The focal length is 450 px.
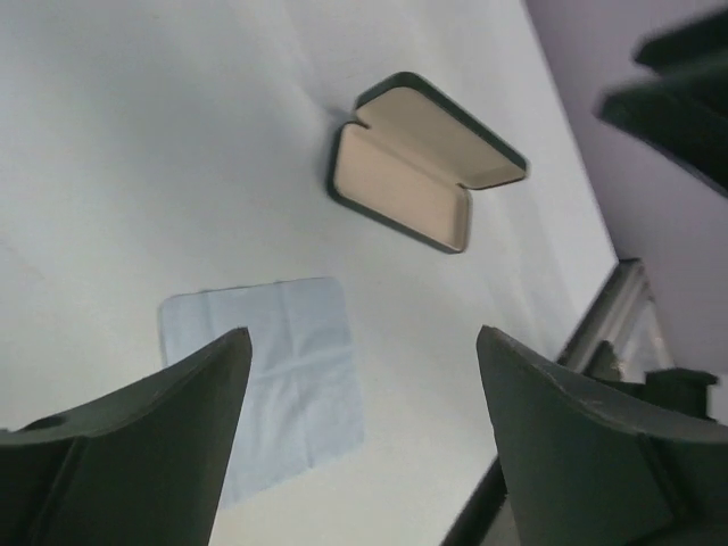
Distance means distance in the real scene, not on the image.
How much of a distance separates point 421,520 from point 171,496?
0.344 m

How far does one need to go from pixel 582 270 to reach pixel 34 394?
63.5 centimetres

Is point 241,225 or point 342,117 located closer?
point 241,225

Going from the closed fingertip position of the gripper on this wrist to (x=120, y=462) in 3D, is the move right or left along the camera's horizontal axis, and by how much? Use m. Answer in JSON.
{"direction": "left", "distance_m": 0.039}

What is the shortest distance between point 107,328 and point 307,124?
0.206 meters

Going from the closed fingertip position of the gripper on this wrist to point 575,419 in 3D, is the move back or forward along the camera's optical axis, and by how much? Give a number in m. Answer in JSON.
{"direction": "back", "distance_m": 0.067}

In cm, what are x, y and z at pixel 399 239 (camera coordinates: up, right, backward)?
(3.3, 2.9, -40.1)

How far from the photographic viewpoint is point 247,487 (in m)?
0.286

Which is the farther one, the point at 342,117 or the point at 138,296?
the point at 342,117

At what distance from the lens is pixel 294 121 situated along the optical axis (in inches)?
13.43

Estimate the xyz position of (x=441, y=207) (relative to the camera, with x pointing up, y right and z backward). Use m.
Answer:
(0.068, 0.073, -0.441)

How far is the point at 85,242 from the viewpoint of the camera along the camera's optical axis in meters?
0.243

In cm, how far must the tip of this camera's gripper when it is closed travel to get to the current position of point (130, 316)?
16.9

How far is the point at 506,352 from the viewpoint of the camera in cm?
12.3

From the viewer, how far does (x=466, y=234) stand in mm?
452

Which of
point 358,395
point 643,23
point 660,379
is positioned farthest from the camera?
point 643,23

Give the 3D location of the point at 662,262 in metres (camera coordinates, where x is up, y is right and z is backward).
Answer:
(0.024, 0.494, -0.738)

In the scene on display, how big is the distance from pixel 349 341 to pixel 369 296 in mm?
42

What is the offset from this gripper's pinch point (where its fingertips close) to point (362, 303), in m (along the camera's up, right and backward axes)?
(-0.004, -0.003, -0.215)

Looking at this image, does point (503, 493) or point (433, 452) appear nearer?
point (433, 452)

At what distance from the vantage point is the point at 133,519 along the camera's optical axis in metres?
0.077

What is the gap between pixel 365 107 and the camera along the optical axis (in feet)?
1.153

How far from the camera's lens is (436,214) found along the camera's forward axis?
0.435 m

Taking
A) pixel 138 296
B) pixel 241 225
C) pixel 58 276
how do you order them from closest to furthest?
pixel 58 276 → pixel 138 296 → pixel 241 225

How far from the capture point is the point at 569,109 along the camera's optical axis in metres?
0.703

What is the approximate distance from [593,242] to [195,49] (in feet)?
1.952

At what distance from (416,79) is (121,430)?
30.5 cm
